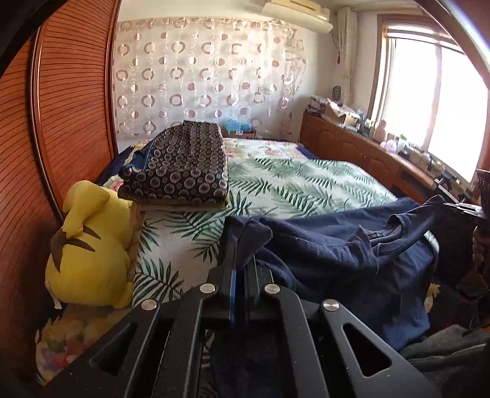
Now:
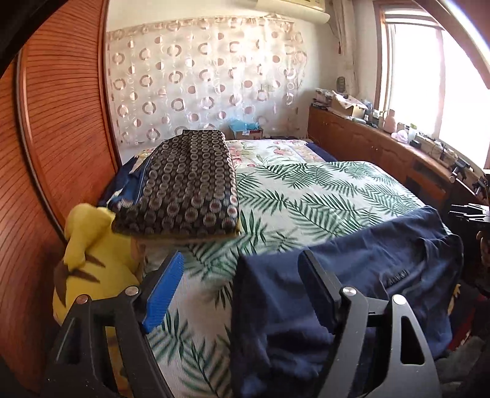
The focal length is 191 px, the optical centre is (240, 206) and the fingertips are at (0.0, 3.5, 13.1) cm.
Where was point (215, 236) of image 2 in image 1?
[207, 206]
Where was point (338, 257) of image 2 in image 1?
[310, 228]
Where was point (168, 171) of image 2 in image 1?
[170, 151]
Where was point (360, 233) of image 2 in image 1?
[334, 214]
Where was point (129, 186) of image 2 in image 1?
[136, 160]
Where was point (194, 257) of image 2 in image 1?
[187, 222]
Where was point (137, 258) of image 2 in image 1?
[134, 226]
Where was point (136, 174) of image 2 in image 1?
[142, 152]
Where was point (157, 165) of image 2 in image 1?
[161, 146]
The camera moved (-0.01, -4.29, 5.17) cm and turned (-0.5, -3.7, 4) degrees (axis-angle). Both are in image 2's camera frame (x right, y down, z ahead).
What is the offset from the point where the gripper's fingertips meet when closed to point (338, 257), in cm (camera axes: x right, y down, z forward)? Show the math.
In image 1: (310, 228)
Lens distortion: too large to triangulate
Depth ≈ 24.3 cm
Right of the camera ≈ 14.2 cm
Down from the camera ≈ 7.3 cm
Offset = (right, down, depth) − fingertips = (14.2, 7.3, 24.3) − (0.0, 3.5, 13.1) = (14.2, 3.8, 11.2) cm
Between the fingers? no
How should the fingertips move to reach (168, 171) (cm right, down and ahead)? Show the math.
In image 1: (170, 151)
Lens distortion: too large to triangulate
Depth ≈ 31.3 cm
Right of the camera ≈ -12.6 cm
Down from the camera ≈ -6.3 cm
Offset = (right, down, depth) − fingertips = (-12.6, -6.3, 31.3) − (0.0, 3.5, 13.1) = (-12.6, -9.8, 18.2) cm
Between the fingers? no
